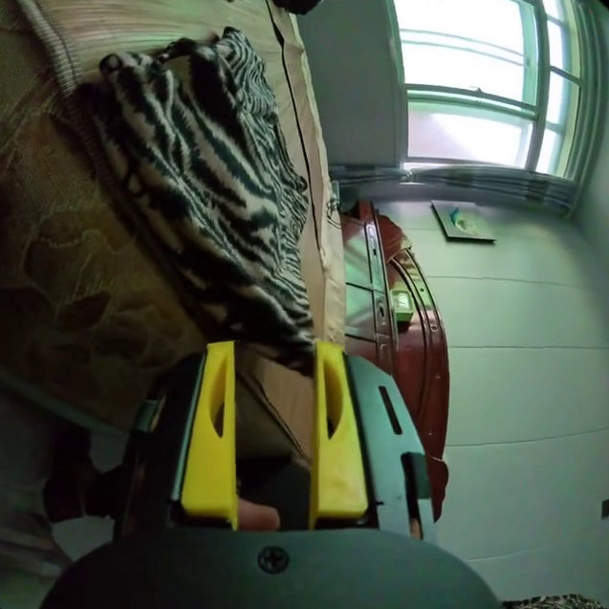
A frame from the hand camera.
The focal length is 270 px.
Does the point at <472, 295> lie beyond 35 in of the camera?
Yes

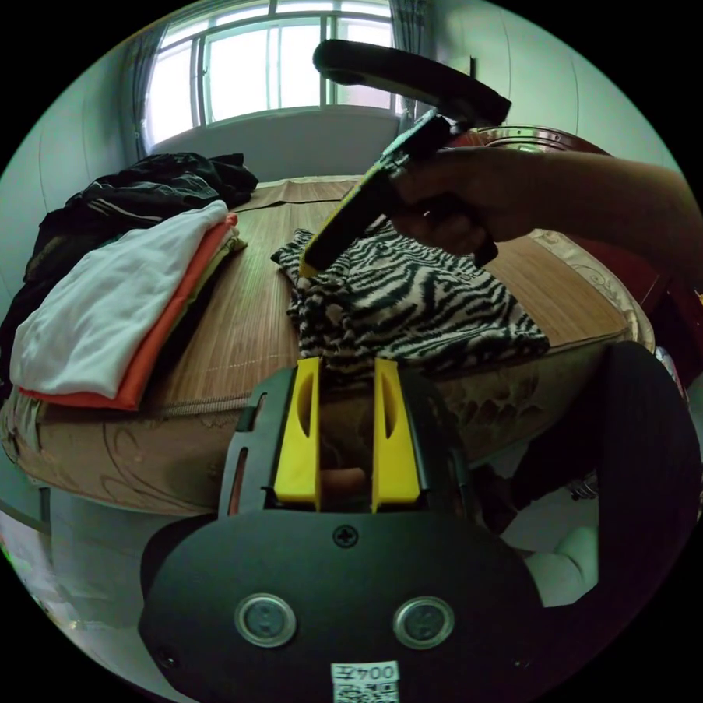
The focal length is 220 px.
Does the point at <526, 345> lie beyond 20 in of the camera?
No

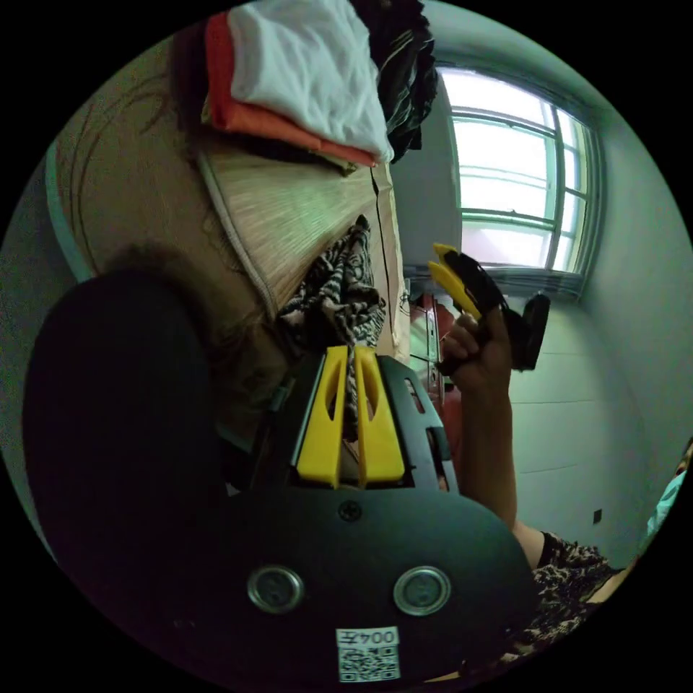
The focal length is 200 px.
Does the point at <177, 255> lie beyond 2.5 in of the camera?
Yes

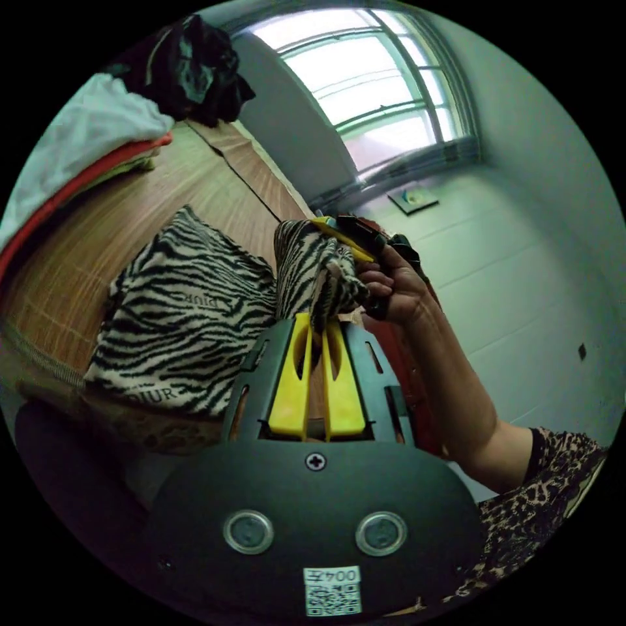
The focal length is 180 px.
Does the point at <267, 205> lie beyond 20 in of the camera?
Yes

